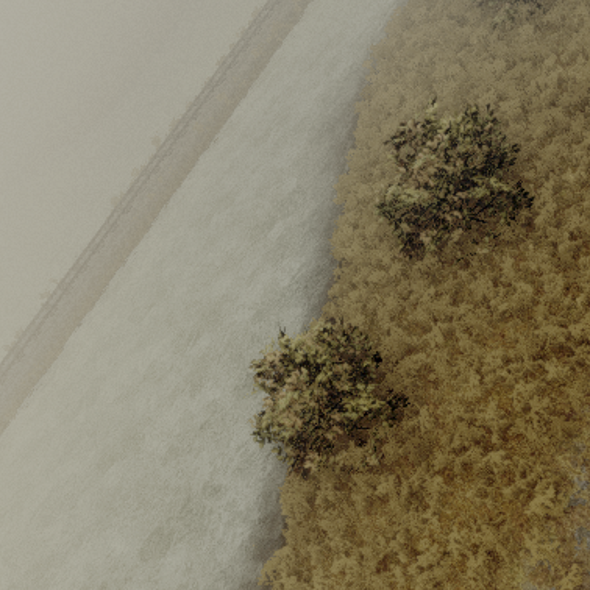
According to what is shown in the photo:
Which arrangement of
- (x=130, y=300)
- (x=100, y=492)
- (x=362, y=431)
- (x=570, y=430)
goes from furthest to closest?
(x=130, y=300), (x=100, y=492), (x=362, y=431), (x=570, y=430)

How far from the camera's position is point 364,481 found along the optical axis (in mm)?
9931

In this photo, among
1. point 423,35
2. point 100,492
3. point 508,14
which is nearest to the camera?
point 508,14

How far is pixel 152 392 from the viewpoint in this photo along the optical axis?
61.2ft

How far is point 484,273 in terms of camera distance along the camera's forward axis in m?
11.2

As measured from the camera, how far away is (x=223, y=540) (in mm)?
12297

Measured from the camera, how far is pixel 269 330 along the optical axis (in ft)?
51.8

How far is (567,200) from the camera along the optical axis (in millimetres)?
10622

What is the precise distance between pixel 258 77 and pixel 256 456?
950 inches

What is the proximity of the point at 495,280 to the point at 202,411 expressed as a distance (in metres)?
9.80

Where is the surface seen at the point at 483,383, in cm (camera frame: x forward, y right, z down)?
(975, 378, 177)

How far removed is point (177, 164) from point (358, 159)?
15.7 m

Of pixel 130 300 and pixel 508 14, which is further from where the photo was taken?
pixel 130 300

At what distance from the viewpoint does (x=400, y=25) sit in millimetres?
20047

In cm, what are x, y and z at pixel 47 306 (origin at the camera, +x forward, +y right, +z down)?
(2954, -1408, 69)

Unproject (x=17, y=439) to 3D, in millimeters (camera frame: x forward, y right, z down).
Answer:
(24704, -13212, 6946)

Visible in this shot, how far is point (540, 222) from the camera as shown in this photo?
10.4 metres

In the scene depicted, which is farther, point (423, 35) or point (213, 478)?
point (423, 35)

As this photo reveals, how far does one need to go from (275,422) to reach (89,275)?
860 inches

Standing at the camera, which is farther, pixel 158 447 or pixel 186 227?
pixel 186 227

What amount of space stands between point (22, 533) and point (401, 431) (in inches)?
665
